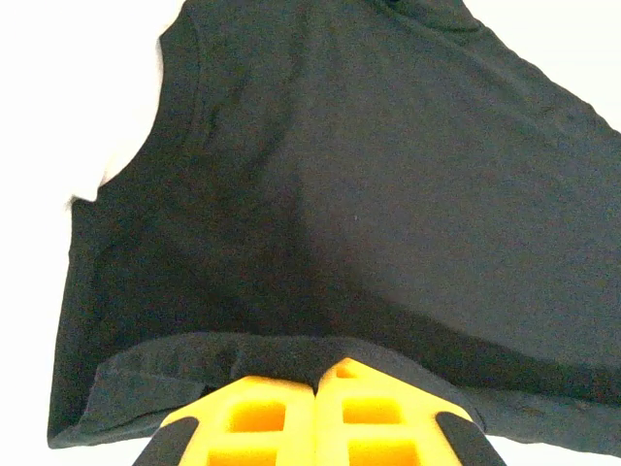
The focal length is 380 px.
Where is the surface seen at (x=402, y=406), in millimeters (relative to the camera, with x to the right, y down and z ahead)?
(16, 31, 69)

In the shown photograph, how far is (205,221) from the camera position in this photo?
24.5 cm

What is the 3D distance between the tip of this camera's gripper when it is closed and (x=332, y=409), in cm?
2.8

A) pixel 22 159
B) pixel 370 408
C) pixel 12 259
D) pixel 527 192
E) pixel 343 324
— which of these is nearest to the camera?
pixel 370 408

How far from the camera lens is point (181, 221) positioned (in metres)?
0.238

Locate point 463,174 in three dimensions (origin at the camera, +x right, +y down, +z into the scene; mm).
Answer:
(148, -57, 370)

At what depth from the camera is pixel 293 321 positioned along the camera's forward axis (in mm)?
267

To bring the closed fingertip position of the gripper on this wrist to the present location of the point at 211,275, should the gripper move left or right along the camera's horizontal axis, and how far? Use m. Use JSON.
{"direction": "left", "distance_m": 0.066}

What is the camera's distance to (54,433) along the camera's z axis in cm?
19.3

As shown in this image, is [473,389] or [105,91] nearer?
[105,91]

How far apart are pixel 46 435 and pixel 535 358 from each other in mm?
417

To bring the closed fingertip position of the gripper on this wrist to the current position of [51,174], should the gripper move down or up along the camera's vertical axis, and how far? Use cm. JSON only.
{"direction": "up", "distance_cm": 6.2}

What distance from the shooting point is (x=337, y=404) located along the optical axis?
68 millimetres

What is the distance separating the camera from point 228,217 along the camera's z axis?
253mm

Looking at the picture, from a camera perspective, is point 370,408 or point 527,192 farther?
point 527,192

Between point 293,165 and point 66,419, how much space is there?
0.205 m

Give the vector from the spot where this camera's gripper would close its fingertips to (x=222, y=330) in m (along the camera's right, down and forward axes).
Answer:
(-0.058, 0.028, 0.150)

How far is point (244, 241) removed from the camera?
0.843 ft

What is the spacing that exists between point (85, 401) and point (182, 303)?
0.071m

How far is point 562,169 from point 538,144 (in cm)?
5.1

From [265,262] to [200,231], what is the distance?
0.159 feet

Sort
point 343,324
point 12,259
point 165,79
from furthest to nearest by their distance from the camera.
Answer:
point 343,324, point 165,79, point 12,259

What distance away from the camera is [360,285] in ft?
0.977

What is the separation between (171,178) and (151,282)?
6.5 centimetres

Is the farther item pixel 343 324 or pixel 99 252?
pixel 343 324

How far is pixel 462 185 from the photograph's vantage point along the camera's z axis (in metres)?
0.367

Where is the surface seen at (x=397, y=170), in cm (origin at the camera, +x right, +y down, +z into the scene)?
(7.4, -5.4, 33.0)
